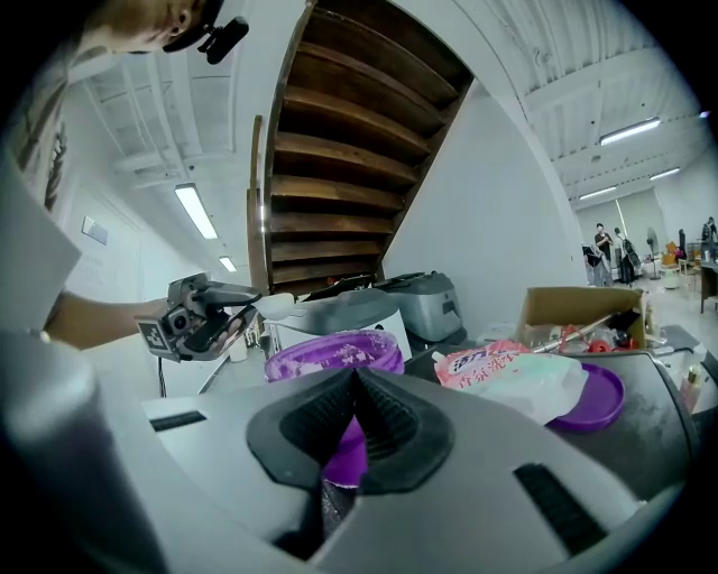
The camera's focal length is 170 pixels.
Question: For this image, determine the depth of the point at (x=259, y=274). [m] Digits only.
Answer: 1.43

Question: Estimate the distance between the camera and the point at (x=360, y=250). [m] Digits only.
Answer: 1.76

Question: Farther one, the point at (x=362, y=352) or the point at (x=380, y=206)?
Answer: point at (x=380, y=206)

Question: Relative to the camera, is the point at (x=228, y=272) farther off than the point at (x=275, y=261)? (Y/N)
Answer: Y

